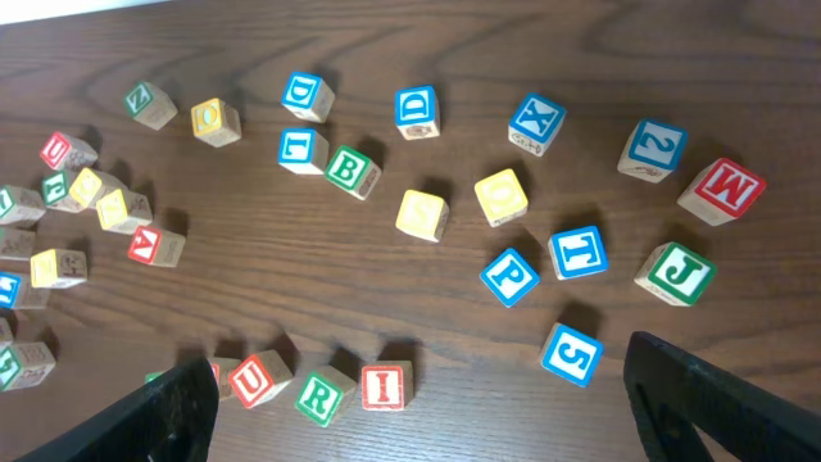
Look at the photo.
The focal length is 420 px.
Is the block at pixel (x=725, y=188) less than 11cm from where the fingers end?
no
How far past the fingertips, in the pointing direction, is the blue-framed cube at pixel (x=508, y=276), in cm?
Ignoring sideways offset, the blue-framed cube at pixel (x=508, y=276) is ahead of the fingertips along the approach axis by 17.3cm.
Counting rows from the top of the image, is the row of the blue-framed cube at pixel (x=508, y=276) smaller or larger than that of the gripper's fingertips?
The row number is smaller for the blue-framed cube at pixel (x=508, y=276).
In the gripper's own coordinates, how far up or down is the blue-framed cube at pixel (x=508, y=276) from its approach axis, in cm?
The TCP, moving up or down in the tool frame to center on the blue-framed cube at pixel (x=508, y=276), needs to go 7.6cm down.
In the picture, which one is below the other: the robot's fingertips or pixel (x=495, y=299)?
The robot's fingertips appear below pixel (x=495, y=299) in the picture.
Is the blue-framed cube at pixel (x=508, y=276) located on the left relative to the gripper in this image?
no
